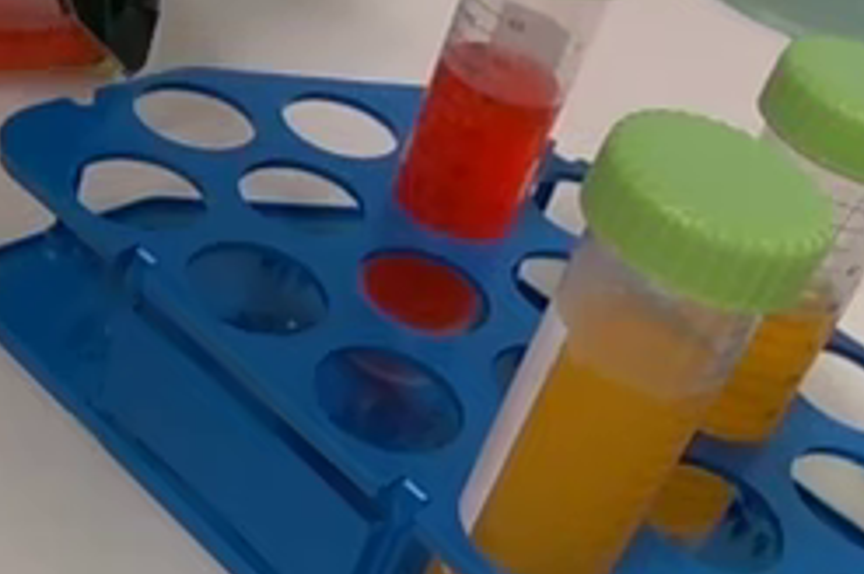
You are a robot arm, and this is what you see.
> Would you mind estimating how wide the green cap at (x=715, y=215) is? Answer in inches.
The breadth of the green cap at (x=715, y=215) is about 1.3 inches.
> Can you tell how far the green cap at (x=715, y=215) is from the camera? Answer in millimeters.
From the lens, the green cap at (x=715, y=215) is about 187 millimeters away.
